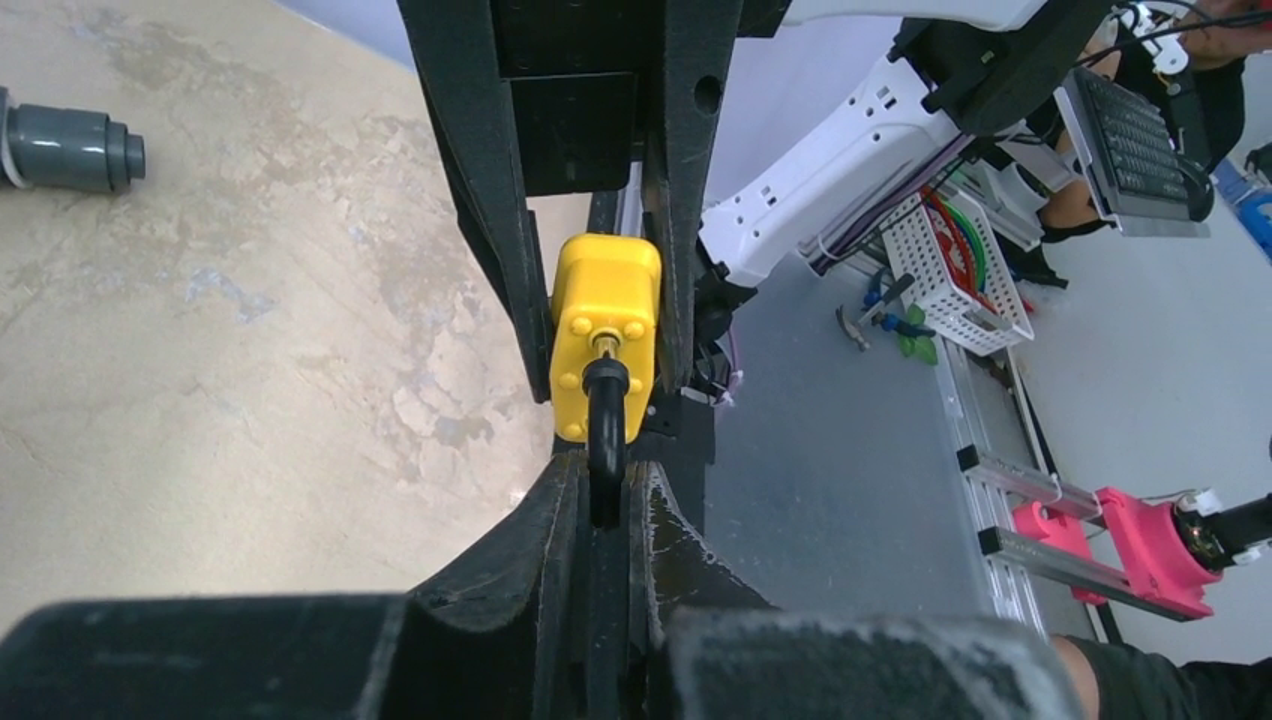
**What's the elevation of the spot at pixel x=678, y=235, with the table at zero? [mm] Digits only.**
354

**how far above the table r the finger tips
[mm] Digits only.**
339

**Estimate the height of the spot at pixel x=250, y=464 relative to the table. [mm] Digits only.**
0

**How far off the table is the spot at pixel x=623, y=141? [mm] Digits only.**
342

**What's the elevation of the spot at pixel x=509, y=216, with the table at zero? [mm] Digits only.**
341

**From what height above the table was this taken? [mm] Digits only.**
460

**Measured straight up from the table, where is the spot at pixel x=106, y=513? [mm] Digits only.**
0

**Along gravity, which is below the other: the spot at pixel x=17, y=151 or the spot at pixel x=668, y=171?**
spot at pixel x=17, y=151

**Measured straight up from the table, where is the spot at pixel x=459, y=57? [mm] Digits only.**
365

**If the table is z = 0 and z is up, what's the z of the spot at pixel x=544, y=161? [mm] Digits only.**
326

